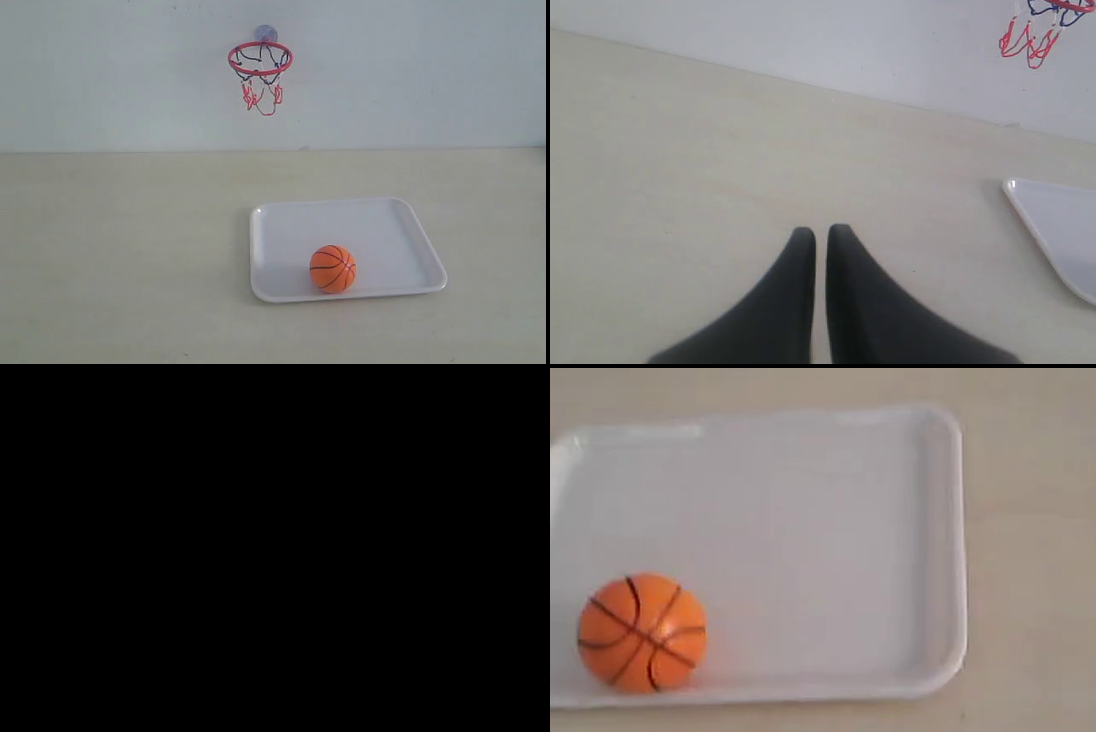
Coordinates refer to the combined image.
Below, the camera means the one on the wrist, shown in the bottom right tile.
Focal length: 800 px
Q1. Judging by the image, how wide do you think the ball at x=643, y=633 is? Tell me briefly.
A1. Best guess: 5.7 cm.

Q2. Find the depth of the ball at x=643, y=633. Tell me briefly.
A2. Approximately 36.2 cm.

